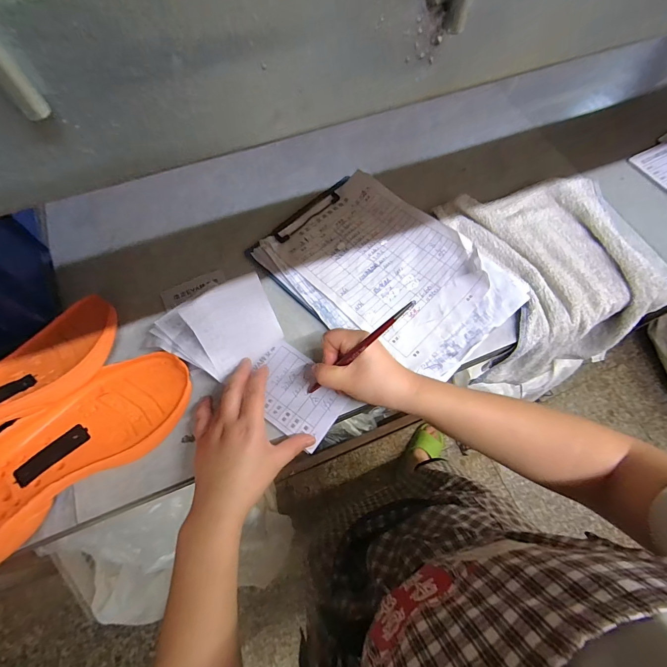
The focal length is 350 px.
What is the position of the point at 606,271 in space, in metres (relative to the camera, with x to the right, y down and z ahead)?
(0.375, -0.085, 0.476)

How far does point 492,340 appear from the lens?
0.439 meters

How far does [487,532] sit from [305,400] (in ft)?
0.842

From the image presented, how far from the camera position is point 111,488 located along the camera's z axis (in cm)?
36.9

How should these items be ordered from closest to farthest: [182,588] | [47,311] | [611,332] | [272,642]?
[182,588] < [47,311] < [611,332] < [272,642]

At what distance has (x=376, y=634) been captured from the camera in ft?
0.825

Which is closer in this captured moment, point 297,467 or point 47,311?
point 47,311

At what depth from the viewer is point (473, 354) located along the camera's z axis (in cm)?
42.6

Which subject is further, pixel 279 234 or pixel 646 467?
pixel 279 234

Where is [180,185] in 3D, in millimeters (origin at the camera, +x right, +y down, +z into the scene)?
(-234, -226, 530)

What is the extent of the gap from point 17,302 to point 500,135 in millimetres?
742

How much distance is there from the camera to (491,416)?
0.336 meters

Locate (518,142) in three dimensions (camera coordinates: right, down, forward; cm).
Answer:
(33.0, -33.9, 61.8)

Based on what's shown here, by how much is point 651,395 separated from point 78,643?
2.253 metres

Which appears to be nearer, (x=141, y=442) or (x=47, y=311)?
(x=141, y=442)

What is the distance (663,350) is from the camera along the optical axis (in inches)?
54.66

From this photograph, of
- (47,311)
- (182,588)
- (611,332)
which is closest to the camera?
(182,588)

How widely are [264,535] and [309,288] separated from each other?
0.692m

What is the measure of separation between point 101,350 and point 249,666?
1.205 metres

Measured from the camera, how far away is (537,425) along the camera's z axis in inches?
12.66

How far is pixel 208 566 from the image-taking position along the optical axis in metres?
0.281

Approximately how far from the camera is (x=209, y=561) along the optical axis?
283mm

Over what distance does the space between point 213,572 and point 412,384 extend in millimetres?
239
